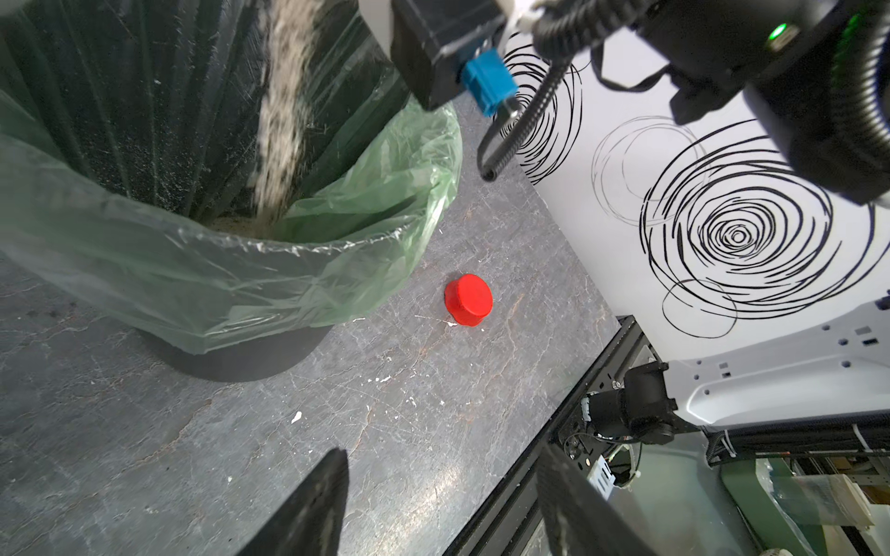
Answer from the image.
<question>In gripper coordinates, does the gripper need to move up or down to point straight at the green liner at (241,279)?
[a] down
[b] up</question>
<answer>b</answer>
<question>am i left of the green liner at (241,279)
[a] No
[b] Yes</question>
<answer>a</answer>
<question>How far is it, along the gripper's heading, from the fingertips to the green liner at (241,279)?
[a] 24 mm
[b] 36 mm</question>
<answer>b</answer>
